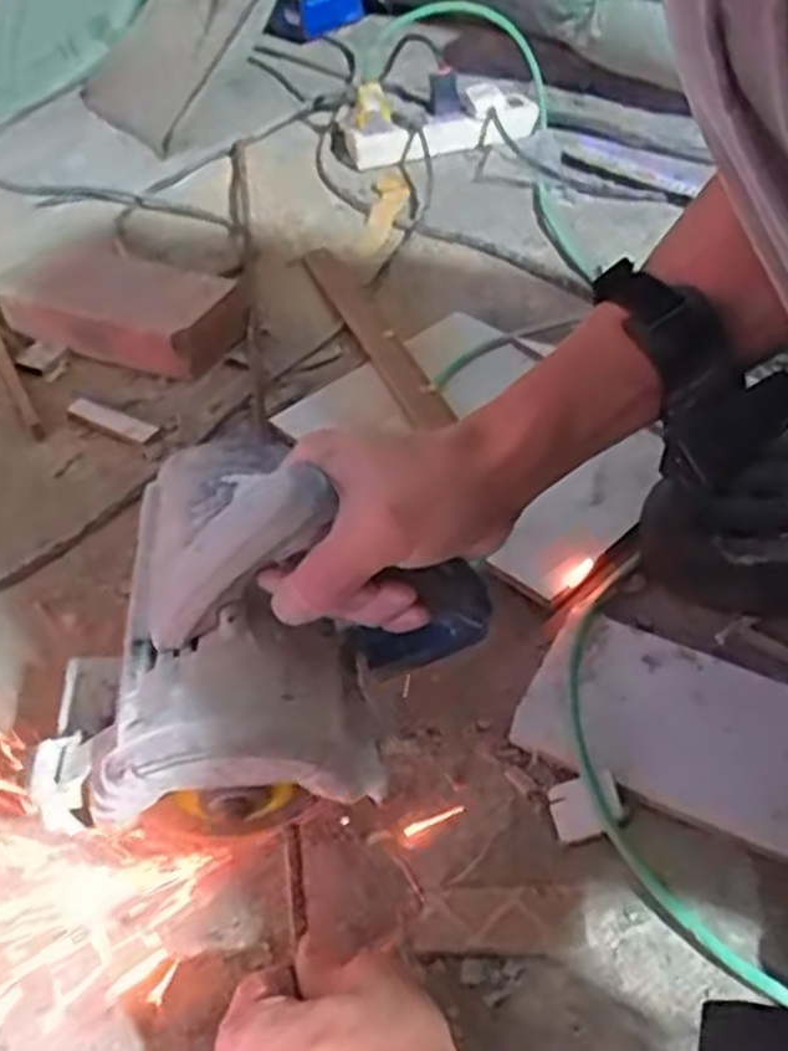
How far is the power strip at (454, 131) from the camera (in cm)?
107.1
